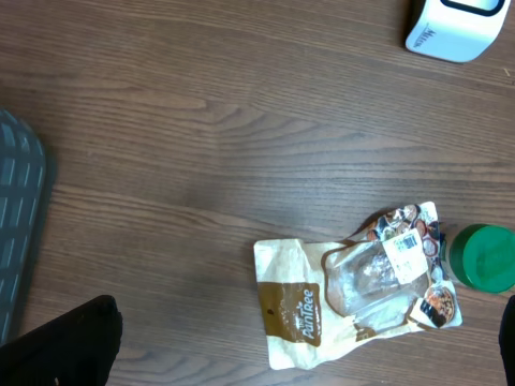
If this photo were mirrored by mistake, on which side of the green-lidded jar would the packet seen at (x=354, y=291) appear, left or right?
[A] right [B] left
A

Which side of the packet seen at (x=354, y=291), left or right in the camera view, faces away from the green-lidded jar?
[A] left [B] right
A

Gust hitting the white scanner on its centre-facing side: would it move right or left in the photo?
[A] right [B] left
A

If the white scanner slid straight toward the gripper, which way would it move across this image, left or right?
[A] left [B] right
A

